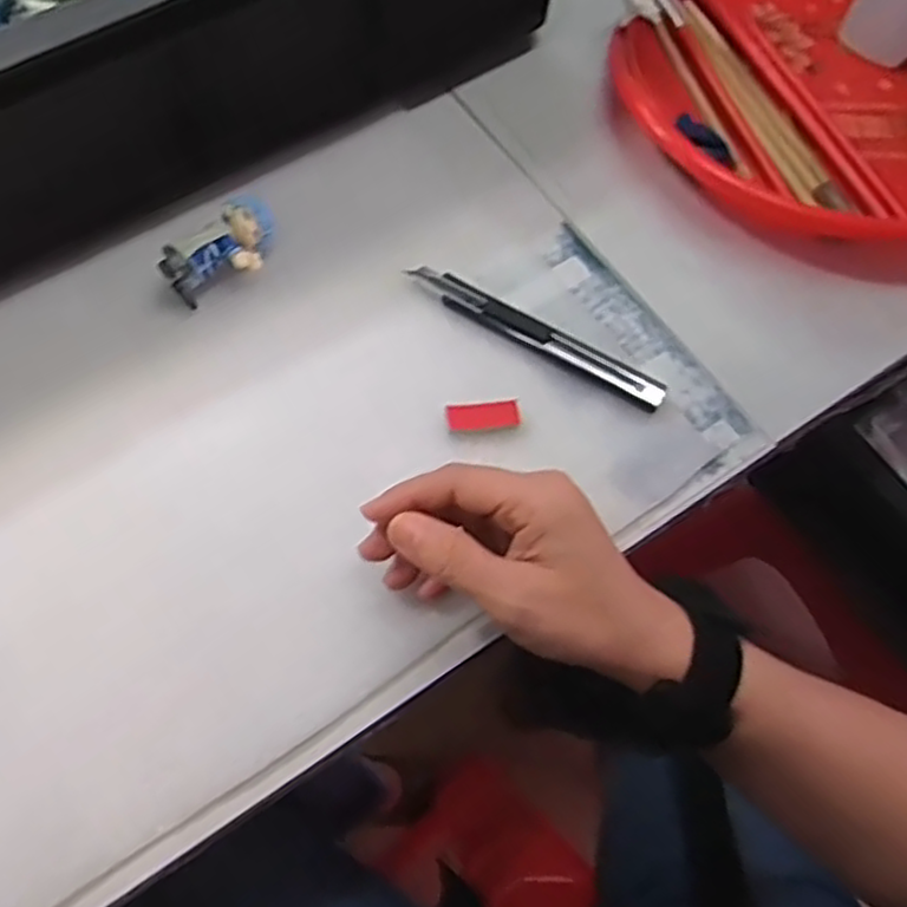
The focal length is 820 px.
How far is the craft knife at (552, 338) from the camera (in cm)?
40.4
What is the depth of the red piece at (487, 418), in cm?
38.7
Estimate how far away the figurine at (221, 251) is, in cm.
41.4
